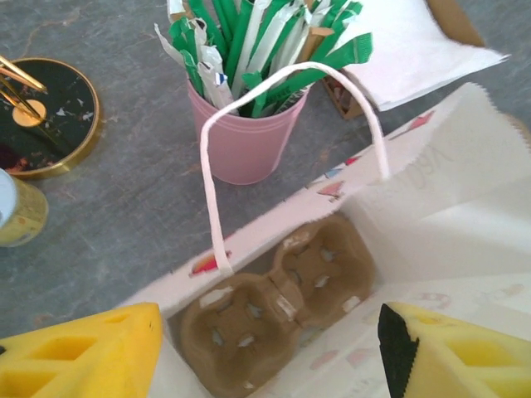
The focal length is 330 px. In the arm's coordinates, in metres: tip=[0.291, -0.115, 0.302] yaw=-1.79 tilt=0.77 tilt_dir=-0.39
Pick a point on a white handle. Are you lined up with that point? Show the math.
White handle: pixel (224, 265)
Going straight down, the gripper lands at: (228, 306)
Gap right in the image ~ -0.012 m
Gap up in the image ~ 0.018 m
Image right, in the arm's axes = (cos(yaw), sin(yaw)) = (cos(-1.79), sin(-1.79)) = (-0.217, -0.976)
Image up, in the arm's axes = (-sin(yaw), cos(yaw)) = (0.976, -0.217)
Move = gap right * image right + gap up * image up = -0.012 * (-0.217, -0.976) + 0.018 * (0.976, -0.217) = (0.020, 0.008) m
Target = tip + move = (0.291, -0.115) + (0.020, 0.008) = (0.311, -0.107) m
Distance to move = sqrt(0.020**2 + 0.008**2) = 0.022 m
Lined up (within 0.02 m)? 0.022 >= 0.02, so no
